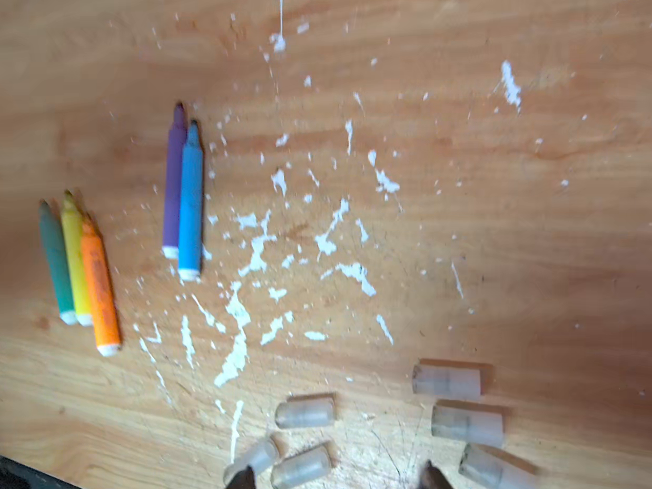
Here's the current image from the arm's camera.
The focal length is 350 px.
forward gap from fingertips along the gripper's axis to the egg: Not found.
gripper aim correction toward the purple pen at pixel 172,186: Left by 12.8 cm / up by 2.6 cm.
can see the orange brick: False.
